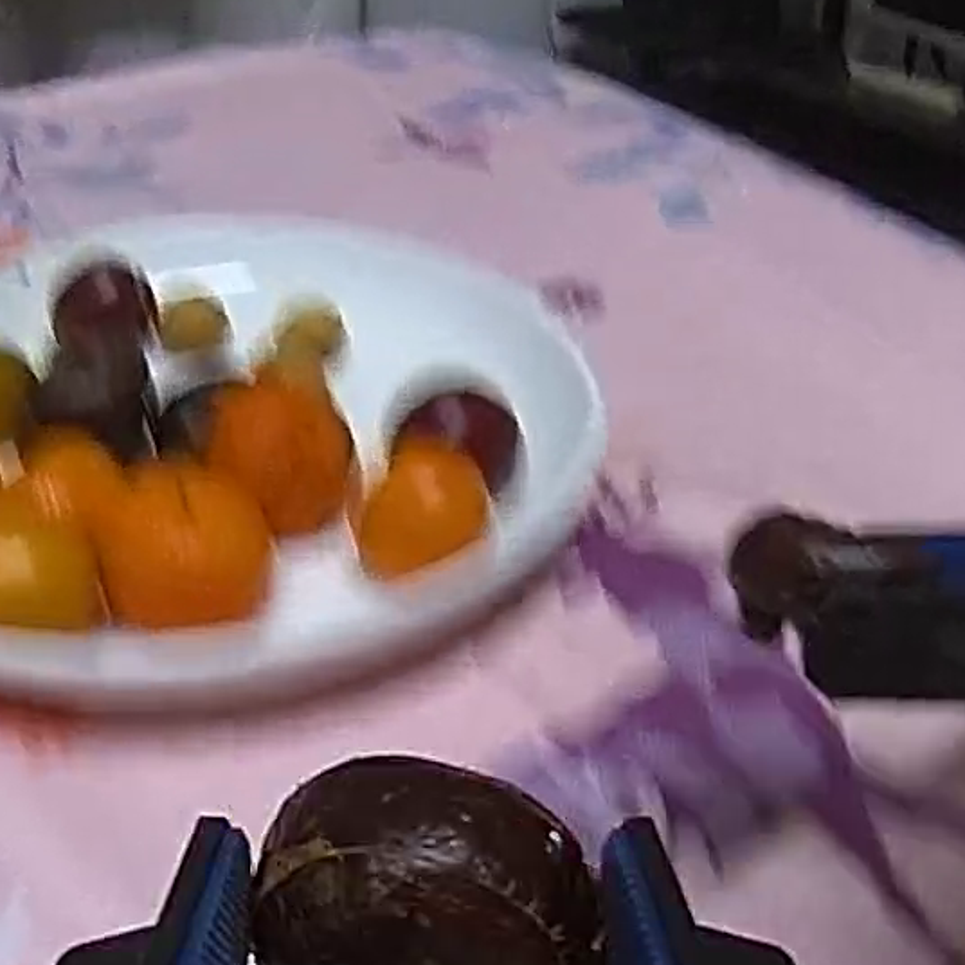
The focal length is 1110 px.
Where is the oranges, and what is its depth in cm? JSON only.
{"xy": [186, 548], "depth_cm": 26.1}
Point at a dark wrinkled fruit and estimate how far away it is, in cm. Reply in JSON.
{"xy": [429, 944], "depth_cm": 10.6}
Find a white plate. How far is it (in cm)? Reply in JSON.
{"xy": [528, 332], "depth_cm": 37.2}
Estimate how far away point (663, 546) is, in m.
0.329
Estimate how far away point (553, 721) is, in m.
0.273
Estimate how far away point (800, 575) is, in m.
0.170
